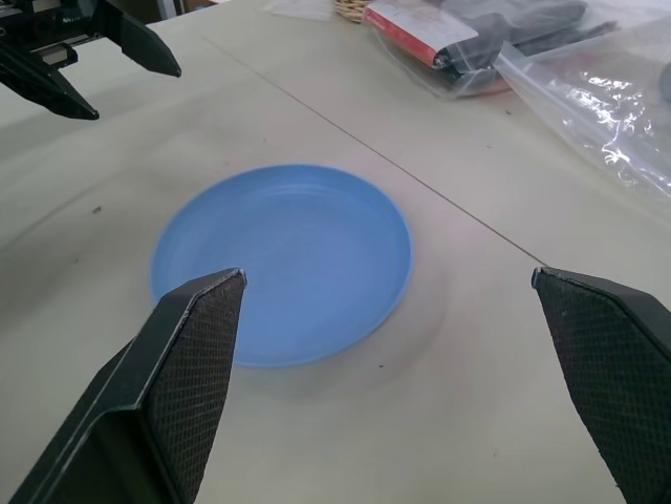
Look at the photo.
Range to pixel (543, 55) in millimeters? Return JSON.
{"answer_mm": 452}

Can you see the plate? Return JSON.
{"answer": true}

How far away does pixel (328, 233) sit from the point where this was shot in millimeters? Return JSON.
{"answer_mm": 339}

